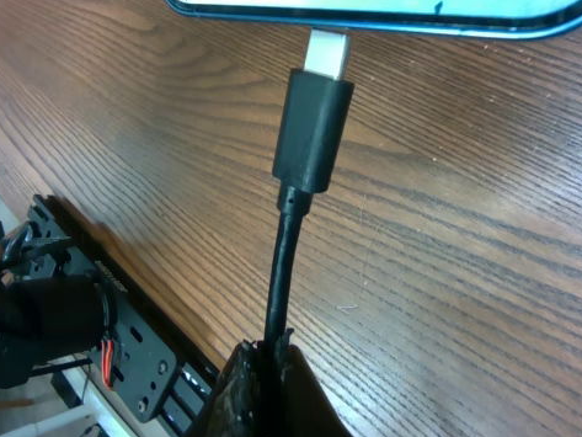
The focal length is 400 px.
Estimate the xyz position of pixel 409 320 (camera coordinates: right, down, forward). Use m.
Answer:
(0.068, 0.059, 0.234)

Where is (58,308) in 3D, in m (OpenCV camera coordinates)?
(-0.167, 0.064, 0.279)

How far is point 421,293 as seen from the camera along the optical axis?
231mm

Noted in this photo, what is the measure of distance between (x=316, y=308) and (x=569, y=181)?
6.13 inches

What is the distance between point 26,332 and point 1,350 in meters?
0.017

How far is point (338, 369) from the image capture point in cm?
25.5

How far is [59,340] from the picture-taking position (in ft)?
0.898

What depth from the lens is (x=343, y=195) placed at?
25.6 centimetres

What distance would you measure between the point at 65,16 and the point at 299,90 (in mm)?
455

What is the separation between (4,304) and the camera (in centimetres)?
23.5

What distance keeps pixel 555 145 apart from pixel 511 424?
0.470 ft

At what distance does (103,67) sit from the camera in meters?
0.378

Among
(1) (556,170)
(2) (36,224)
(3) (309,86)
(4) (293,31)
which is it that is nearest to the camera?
(3) (309,86)

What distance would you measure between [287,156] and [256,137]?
0.214 metres

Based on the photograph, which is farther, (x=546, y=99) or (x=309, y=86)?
(x=546, y=99)

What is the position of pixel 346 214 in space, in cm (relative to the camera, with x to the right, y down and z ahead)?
(3.5, -0.2, 25.4)

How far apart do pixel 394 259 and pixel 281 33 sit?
0.174 meters

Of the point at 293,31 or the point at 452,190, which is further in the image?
the point at 293,31

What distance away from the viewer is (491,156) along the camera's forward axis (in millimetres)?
215

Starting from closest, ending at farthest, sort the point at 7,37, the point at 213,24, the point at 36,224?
the point at 213,24, the point at 36,224, the point at 7,37

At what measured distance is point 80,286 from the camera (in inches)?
11.98

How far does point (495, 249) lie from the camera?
21.4 cm

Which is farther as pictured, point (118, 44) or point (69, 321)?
point (118, 44)
